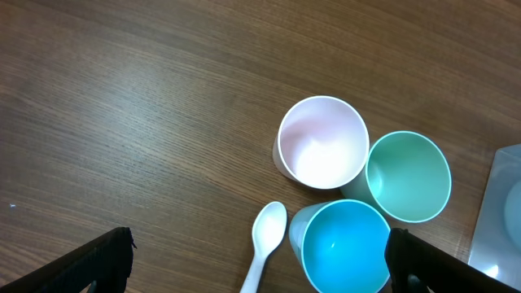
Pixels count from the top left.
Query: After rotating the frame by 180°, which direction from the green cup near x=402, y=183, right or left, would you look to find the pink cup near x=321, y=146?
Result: Right.
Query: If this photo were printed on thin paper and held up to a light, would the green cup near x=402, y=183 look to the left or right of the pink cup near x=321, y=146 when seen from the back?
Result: Left.
